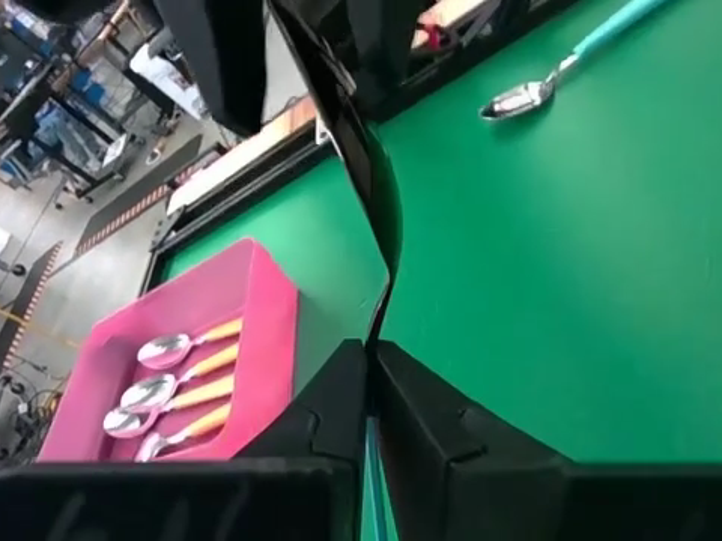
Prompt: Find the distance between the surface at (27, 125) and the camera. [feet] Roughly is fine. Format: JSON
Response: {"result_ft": 12}

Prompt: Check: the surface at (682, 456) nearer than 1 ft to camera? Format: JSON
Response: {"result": true}

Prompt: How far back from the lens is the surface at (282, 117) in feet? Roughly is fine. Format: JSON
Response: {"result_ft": 2}

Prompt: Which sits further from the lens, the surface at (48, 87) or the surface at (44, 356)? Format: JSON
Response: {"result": "surface at (48, 87)"}

